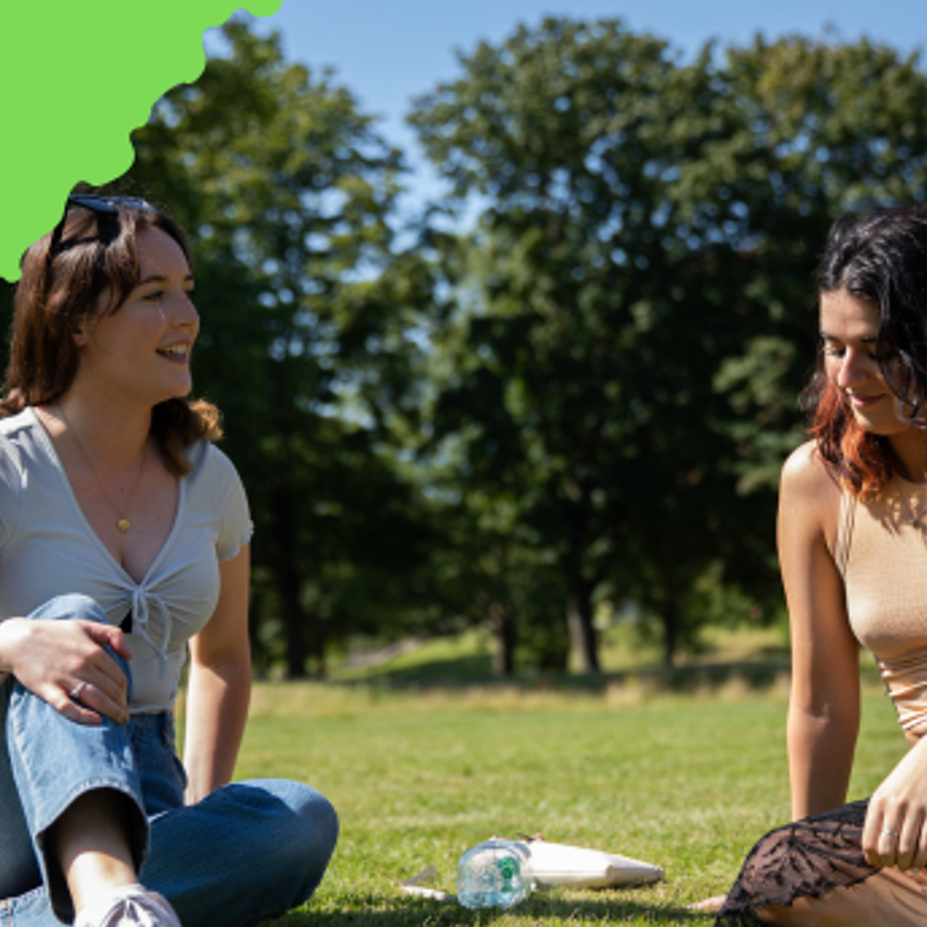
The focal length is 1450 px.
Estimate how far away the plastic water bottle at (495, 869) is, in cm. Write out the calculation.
Edge pixels: (456, 878), (533, 878)
Actual span ≈ 24.3 cm
Span in the image = 533 - 456 = 77 px
Distance from the camera = focal length * actual span / span in the image = 1450 * 24.3 / 77 = 457.6 cm
